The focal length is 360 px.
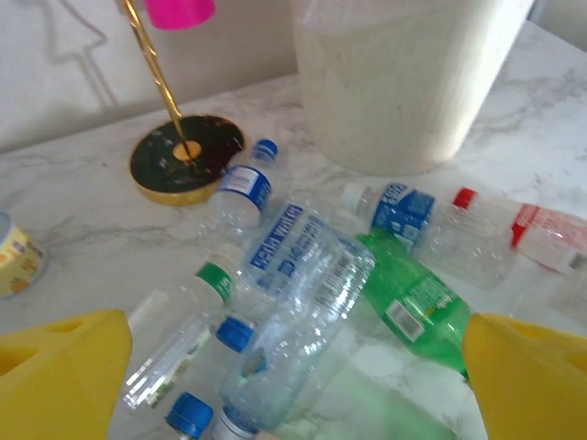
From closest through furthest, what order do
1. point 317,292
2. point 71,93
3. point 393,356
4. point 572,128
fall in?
point 317,292
point 393,356
point 572,128
point 71,93

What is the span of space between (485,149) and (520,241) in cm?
16.1

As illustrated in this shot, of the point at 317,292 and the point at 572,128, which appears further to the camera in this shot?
the point at 572,128

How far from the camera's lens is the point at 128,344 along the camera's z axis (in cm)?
9.7

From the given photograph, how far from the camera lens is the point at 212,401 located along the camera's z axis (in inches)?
11.90

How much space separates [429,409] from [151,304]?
24.7 centimetres

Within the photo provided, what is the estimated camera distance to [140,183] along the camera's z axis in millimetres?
438

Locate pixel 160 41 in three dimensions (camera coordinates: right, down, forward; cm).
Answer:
(-18.9, -25.3, 50.9)

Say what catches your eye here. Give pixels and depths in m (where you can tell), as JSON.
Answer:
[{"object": "red-capped bottle", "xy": [514, 229], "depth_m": 0.350}, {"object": "green bottle", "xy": [413, 307], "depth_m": 0.284}, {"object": "slim bottle", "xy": [179, 344], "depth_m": 0.282}, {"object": "blue label", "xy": [413, 215], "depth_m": 0.334}, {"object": "big clear bottle", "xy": [303, 302]}, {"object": "small blue-capped bottle", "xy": [240, 188], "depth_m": 0.373}]

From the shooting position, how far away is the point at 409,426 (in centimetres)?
28.3

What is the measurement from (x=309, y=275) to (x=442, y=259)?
0.523ft

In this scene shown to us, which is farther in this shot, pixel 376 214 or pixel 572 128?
pixel 572 128

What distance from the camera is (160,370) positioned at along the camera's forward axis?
10.65 inches

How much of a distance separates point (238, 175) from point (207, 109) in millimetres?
222

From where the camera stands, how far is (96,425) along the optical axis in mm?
82

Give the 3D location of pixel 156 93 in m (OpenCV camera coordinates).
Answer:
(-0.216, -0.198, 0.568)

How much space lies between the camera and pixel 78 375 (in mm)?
74

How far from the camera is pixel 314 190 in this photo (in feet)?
1.444
